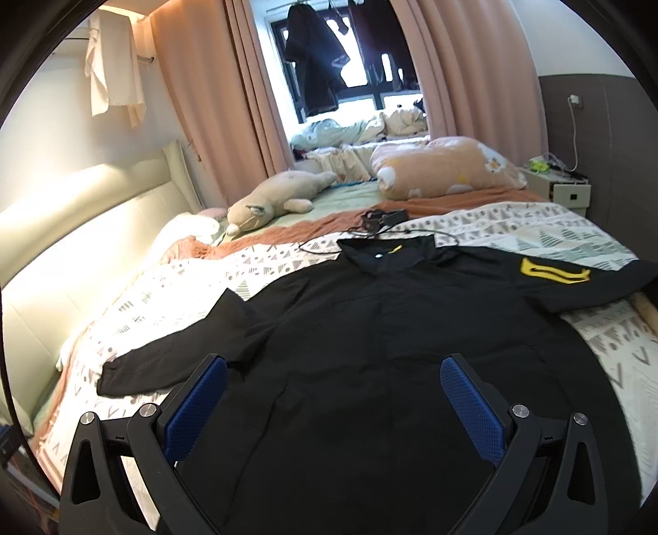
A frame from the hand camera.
(1) Which one's nearer, point (x=174, y=165) or point (x=160, y=268)?
Solution: Point (x=160, y=268).
(2) Estimate the camera's range to point (x=209, y=224).
Solution: ~1.128 m.
(3) camera to point (x=164, y=114) distance pls
Solution: ~1.130 m.
(4) Could you estimate how far point (x=435, y=400) is from the camera?
Solution: ~0.241 m.
